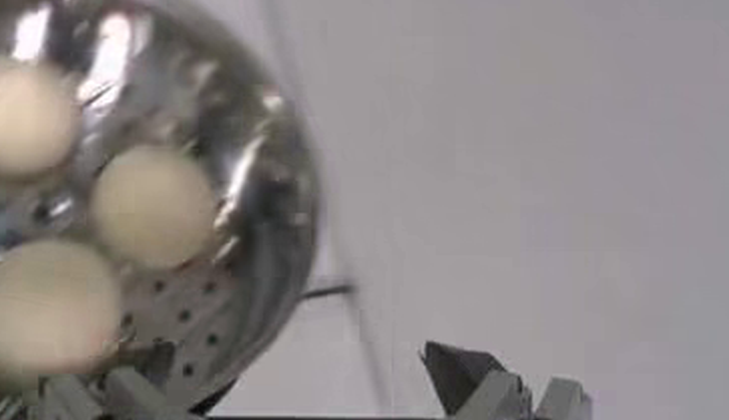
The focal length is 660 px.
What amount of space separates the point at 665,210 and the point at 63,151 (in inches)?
13.67

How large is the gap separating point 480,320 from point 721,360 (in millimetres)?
176

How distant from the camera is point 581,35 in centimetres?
44.6

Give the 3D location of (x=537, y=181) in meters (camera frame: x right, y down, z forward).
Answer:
(0.115, -0.019, 0.471)

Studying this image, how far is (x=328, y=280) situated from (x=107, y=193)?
0.284 metres

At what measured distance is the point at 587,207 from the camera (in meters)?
0.435

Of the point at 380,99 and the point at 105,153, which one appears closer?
the point at 105,153

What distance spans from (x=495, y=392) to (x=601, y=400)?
270mm

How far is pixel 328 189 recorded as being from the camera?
0.709m

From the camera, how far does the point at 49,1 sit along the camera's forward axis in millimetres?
403

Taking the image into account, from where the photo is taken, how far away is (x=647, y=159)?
1.319ft

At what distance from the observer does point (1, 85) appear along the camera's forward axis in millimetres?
343

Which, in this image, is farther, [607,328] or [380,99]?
[380,99]

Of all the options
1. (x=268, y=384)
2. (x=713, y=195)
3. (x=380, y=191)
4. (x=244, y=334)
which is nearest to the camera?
(x=244, y=334)

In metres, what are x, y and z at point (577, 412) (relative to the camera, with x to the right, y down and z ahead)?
(0.052, 0.050, 0.173)

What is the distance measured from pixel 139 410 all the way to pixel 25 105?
0.855ft

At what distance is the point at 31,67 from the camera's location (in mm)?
357

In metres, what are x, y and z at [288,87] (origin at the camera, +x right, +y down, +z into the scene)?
(-0.086, -0.135, 0.717)

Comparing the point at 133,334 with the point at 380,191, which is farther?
the point at 380,191

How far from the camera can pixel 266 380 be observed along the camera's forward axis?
533mm

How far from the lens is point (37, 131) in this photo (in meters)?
0.351

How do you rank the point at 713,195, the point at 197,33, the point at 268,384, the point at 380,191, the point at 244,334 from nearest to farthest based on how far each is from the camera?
the point at 244,334, the point at 713,195, the point at 197,33, the point at 268,384, the point at 380,191

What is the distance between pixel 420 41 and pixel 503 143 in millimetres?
144
